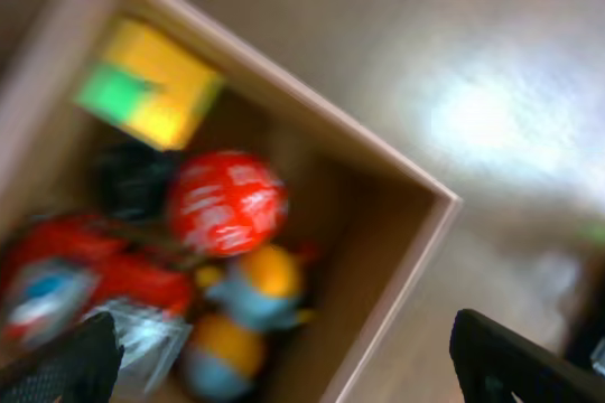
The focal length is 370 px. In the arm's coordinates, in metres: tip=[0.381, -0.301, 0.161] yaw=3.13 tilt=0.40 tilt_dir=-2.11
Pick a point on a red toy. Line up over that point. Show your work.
Red toy: at (226, 206)
Where the gripper would land: (246, 243)
Gap right in the picture ≈ -0.011 m
Gap up in the picture ≈ 0.021 m
Picture right, in the arm's axes = (cos(yaw), sin(yaw)) = (cos(3.13), sin(3.13)) = (-1.000, 0.012)
Picture up, in the arm's axes = (-sin(yaw), cos(yaw)) = (-0.012, -1.000)
Move = gap right × picture right + gap up × picture up = -0.011 × (-1.000, 0.012) + 0.021 × (-0.012, -1.000) = (0.011, -0.021) m
Target = tip + move = (0.381, -0.301) + (0.011, -0.021) = (0.392, -0.322) m
Length of the move = √(0.011² + (-0.021)²) = 0.024 m
Lined up to begin with (within 0.02 m)? 0.024 ≥ 0.02, so no
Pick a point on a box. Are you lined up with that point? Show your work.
Box: at (373, 208)
Where the gripper would land: (246, 243)
Gap right in the picture ≈ 0.090 m
Gap up in the picture ≈ 0.013 m
Picture right, in the arm's axes = (cos(yaw), sin(yaw)) = (cos(3.13), sin(3.13)) = (-1.000, 0.012)
Picture up, in the arm's axes = (-sin(yaw), cos(yaw)) = (-0.012, -1.000)
Move = gap right × picture right + gap up × picture up = 0.090 × (-1.000, 0.012) + 0.013 × (-0.012, -1.000) = (-0.090, -0.012) m
Target = tip + move = (0.381, -0.301) + (-0.090, -0.012) = (0.291, -0.313) m
Length of the move = √((-0.090)² + (-0.012)²) = 0.091 m
Lined up (within 0.02 m)? 0.091 ≥ 0.02, so no
